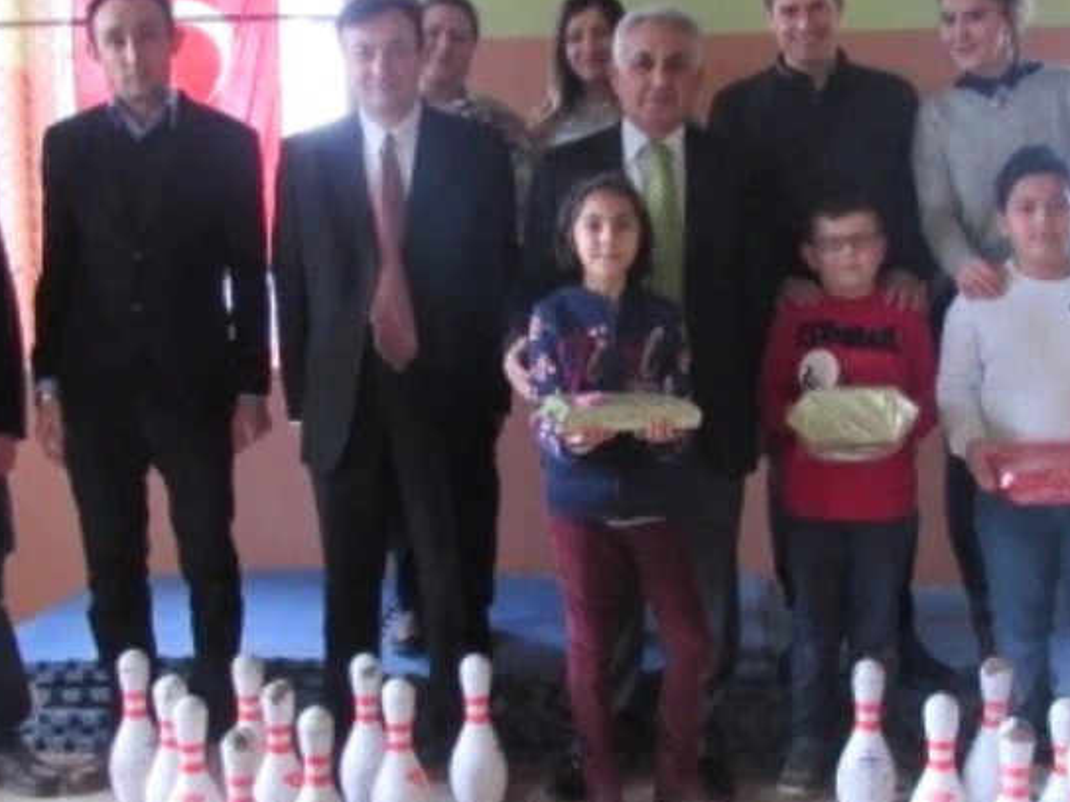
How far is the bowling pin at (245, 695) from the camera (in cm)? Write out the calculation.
Edge pixels: (252, 654), (250, 748)
Actual size ≈ 13.0 cm
Apparent size = √((252 − 250)² + (748 − 654)²) = 94 px
Focal length ≈ 1740 px
Distance = focal length × actual size / apparent size = 1740 × 13.0 / 94 = 240.6 cm
